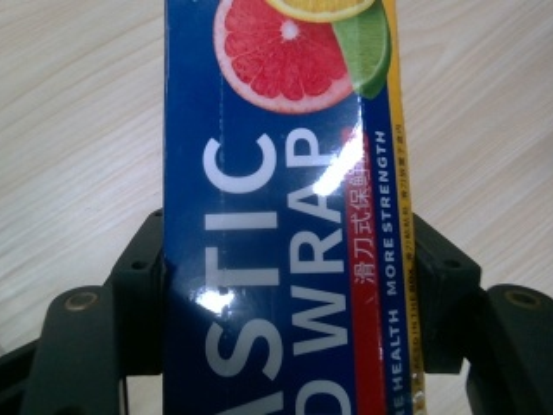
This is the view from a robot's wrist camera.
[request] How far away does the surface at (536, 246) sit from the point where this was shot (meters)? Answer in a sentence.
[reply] From where the picture was taken, the surface at (536, 246) is about 0.307 meters away.
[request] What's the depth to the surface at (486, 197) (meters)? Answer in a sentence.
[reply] The range from the camera to the surface at (486, 197) is 0.300 meters.
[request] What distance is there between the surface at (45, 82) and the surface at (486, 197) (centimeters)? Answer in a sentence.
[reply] The surface at (45, 82) and the surface at (486, 197) are 32.8 centimeters apart.
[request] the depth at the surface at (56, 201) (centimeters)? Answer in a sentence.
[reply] The estimated depth of the surface at (56, 201) from the camera is 23.3 centimeters.
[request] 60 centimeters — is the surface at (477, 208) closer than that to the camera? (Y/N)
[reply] Y
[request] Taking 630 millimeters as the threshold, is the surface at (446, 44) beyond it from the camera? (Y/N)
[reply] N
